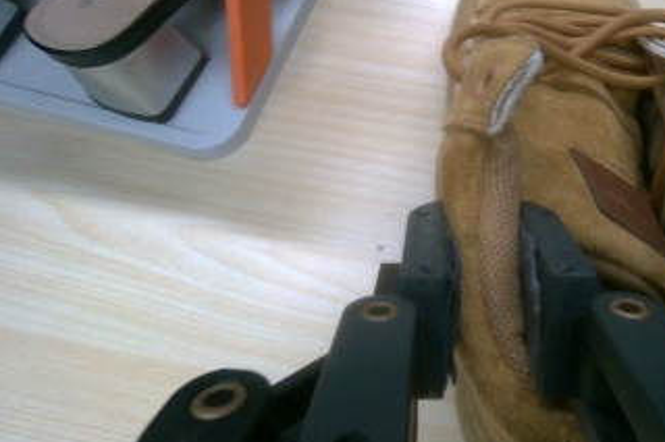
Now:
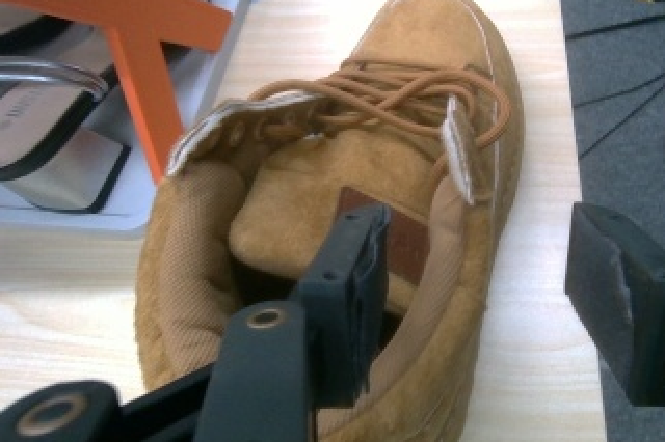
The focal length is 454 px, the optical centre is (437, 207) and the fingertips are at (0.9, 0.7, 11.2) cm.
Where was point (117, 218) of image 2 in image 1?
[185, 134]
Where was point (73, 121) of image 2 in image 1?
[161, 14]
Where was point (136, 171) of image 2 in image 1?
[210, 84]
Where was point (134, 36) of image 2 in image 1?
out of view
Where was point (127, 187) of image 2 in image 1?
[200, 101]
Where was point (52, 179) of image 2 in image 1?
[127, 76]
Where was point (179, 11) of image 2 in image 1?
out of view
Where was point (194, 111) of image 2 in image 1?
[285, 30]
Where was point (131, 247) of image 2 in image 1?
[196, 170]
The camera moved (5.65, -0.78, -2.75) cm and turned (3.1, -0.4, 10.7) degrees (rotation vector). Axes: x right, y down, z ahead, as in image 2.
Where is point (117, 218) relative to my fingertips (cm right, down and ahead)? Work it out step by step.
Same point in image 1: (185, 134)
Lens distortion: small
Corrected for the turn = (185, 134) rotated by (-3.1, 0.4, -10.7) degrees = (183, 206)
Parallax in x = 183 - 117 = 66 px
Pixels from centre = 183 - 437 = -254 px
Depth = (focal length × move right - pixels from centre × move ahead) / parallax = (454 × 5.65 - (-254) × (-2.75)) / 66 = (2565.1 - 698.5) / 66 = 1866.6 / 66 = 28.3 cm
Right of the camera ≈ -20.2 cm
Down from the camera ≈ 0.7 cm
Offset = (right, down, depth) - fingertips = (-20.2, 0.7, 28.3) - (0.9, 0.7, 11.2) = (-21.1, 0.0, 17.1) cm
Between the fingers? no
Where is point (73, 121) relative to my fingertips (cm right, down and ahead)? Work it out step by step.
Same point in image 1: (161, 14)
Lens distortion: small
Corrected for the turn = (161, 14) rotated by (-3.1, 0.4, -10.7) degrees = (142, 96)
Parallax in x = 142 - 73 = 69 px
Pixels from centre = 142 - 437 = -295 px
Depth = (focal length × move right - pixels from centre × move ahead) / parallax = (454 × 5.65 - (-295) × (-2.75)) / 69 = (2565.1 - 811.25) / 69 = 1753.85 / 69 = 25.4 cm
Right of the camera ≈ -20.6 cm
Down from the camera ≈ -4.9 cm
Offset = (right, down, depth) - fingertips = (-20.6, -4.9, 25.4) - (0.9, 0.7, 11.2) = (-21.5, -5.6, 14.2) cm
Between the fingers? no
